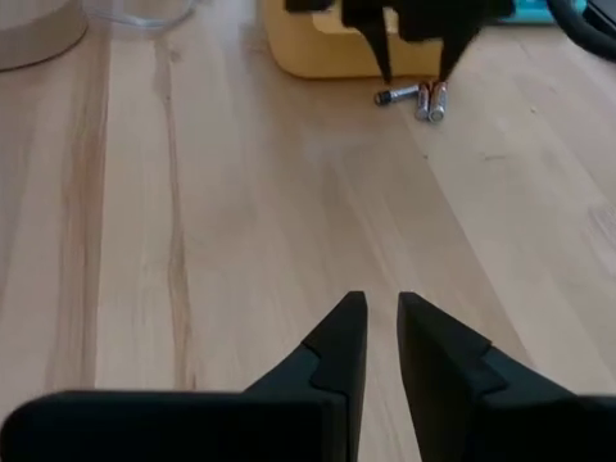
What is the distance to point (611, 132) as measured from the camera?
0.350 metres

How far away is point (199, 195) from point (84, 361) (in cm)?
11.4

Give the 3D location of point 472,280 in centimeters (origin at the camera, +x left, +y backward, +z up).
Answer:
(-10.3, -25.1, -3.1)

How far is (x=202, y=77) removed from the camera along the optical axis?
0.342 meters

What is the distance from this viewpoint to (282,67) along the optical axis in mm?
352

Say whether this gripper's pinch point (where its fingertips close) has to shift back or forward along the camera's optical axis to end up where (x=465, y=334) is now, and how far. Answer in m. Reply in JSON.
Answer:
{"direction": "back", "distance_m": 0.031}

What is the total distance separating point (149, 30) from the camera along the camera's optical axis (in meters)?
0.373

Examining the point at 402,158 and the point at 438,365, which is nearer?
the point at 438,365

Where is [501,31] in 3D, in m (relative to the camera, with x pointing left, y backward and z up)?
(-0.210, -0.435, 0.217)

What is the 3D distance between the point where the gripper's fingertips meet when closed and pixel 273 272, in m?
0.142

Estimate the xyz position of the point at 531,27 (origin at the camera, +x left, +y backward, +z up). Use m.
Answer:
(-0.253, -0.448, 0.230)

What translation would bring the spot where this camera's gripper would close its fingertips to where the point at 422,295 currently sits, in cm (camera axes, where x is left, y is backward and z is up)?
(-4.9, -13.5, -1.9)

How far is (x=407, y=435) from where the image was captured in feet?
0.648

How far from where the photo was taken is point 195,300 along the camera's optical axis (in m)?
0.231

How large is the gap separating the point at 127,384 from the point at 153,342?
22 mm

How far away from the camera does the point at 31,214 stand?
255 mm

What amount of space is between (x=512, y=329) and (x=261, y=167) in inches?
7.54

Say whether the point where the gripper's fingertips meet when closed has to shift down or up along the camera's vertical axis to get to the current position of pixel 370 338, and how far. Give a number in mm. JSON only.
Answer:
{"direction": "down", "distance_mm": 40}

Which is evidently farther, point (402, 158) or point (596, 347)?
point (402, 158)

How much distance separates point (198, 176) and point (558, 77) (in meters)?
0.361

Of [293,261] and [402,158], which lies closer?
[293,261]

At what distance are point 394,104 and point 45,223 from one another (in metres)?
0.263

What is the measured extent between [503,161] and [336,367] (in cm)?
30.3

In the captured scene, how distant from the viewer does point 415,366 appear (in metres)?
0.085

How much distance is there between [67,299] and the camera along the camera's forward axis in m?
0.227

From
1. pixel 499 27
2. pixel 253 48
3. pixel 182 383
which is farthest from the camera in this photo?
pixel 499 27

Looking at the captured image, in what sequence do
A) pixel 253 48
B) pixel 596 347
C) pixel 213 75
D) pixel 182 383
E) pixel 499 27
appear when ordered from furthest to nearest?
1. pixel 499 27
2. pixel 253 48
3. pixel 213 75
4. pixel 596 347
5. pixel 182 383
